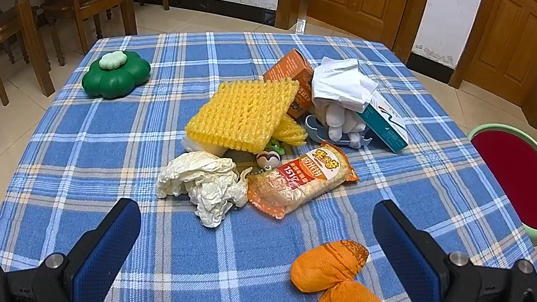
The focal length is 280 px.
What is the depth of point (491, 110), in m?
1.427
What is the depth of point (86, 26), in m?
1.797
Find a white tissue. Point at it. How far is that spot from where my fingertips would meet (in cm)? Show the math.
Where the fingertips would meet: pixel (258, 193), depth ~ 13.1 cm
White tissue: pixel (210, 180), depth ~ 19.8 cm
Ahead = object depth - fingertip depth = 19.8 - 13.1 = 6.7 cm
Right of the fingertips ~ -3.5 cm
Down from the fingertips ~ 0.8 cm
Distance = sqrt(ahead**2 + right**2 + down**2) = sqrt(6.7**2 + (-3.5)**2 + 0.8**2) = 7.6 cm
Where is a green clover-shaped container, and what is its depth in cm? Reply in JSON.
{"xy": [116, 82], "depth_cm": 30.3}
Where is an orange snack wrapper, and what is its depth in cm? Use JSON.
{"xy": [323, 267], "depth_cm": 16.0}
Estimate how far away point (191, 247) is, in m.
0.188
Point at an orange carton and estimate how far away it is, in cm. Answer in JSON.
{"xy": [292, 66], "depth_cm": 27.3}
